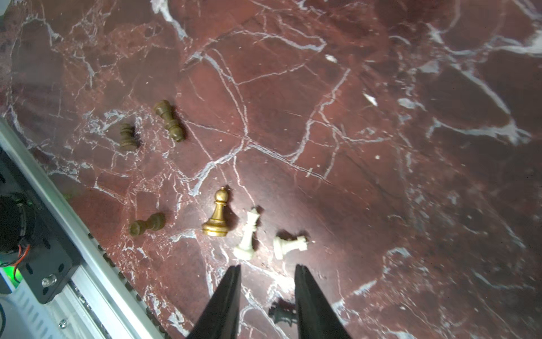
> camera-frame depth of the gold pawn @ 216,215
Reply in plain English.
From the viewpoint of this photo, the gold pawn @ 216,215 is 7.0 in away.
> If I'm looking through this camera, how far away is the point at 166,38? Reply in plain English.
Looking through the camera, the point at 166,38 is about 8.4 in away.
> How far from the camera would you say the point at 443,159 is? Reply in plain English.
From the viewpoint of this photo, the point at 443,159 is 6.0 in away.
